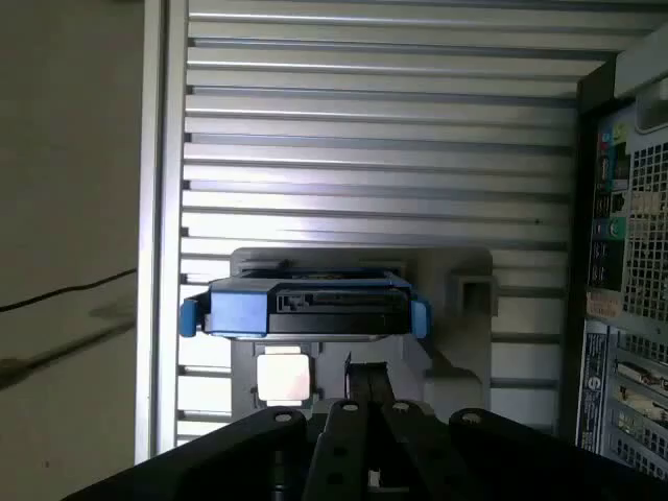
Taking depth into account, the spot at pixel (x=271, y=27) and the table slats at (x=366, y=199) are 16.5 cm apart.
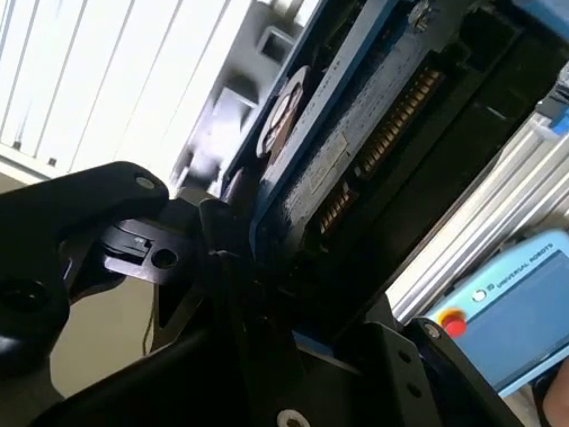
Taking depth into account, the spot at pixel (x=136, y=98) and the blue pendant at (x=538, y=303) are 56.5 cm apart.
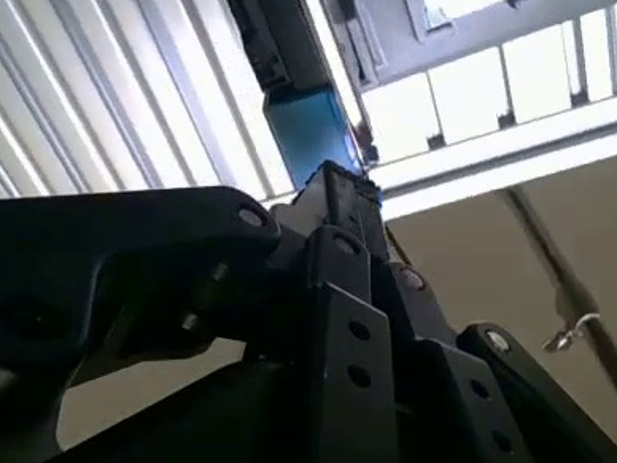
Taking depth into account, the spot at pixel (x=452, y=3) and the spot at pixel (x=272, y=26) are 15.3 cm apart.
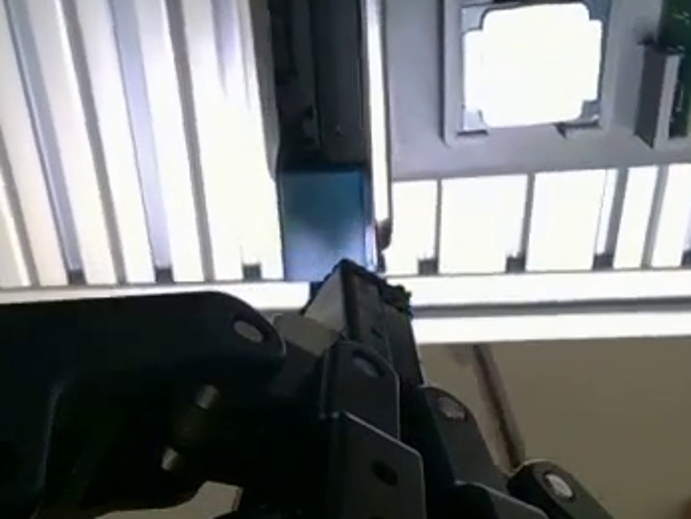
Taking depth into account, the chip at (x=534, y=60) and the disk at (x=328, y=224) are 15.7 cm apart.
